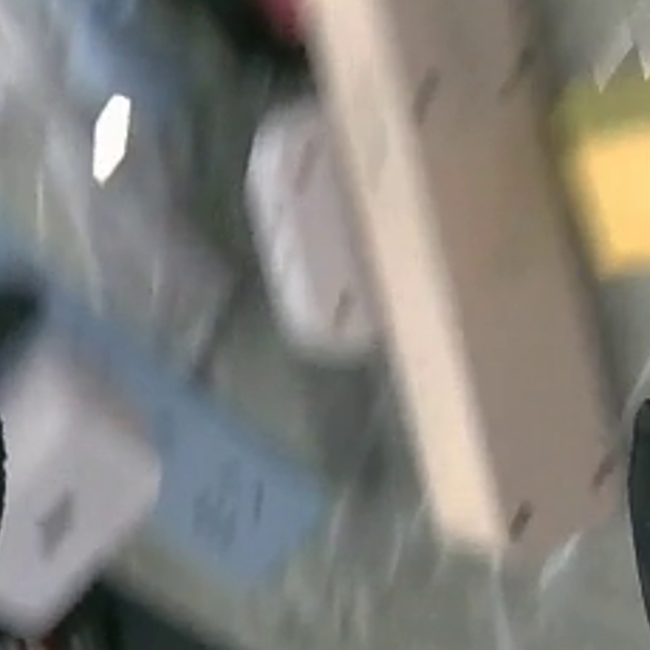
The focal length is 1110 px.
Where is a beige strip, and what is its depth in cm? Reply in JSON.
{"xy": [414, 77], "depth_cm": 27.5}
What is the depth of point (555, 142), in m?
0.297
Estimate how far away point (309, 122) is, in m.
0.290
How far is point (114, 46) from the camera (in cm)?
33.4
